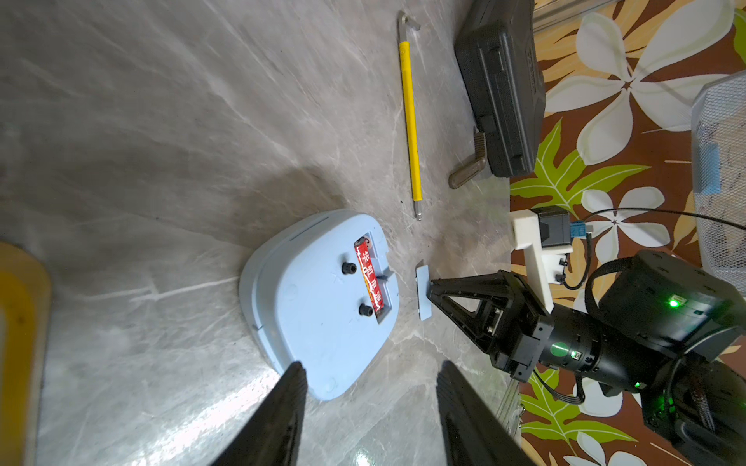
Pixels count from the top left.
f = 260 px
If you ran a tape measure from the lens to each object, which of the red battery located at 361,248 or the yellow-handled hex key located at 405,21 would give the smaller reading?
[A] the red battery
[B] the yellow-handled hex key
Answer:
[A] the red battery
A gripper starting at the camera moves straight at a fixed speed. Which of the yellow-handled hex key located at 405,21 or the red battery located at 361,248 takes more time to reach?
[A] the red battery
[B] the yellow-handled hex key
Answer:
[B] the yellow-handled hex key
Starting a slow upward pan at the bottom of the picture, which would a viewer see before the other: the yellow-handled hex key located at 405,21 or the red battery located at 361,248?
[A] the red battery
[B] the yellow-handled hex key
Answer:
[A] the red battery
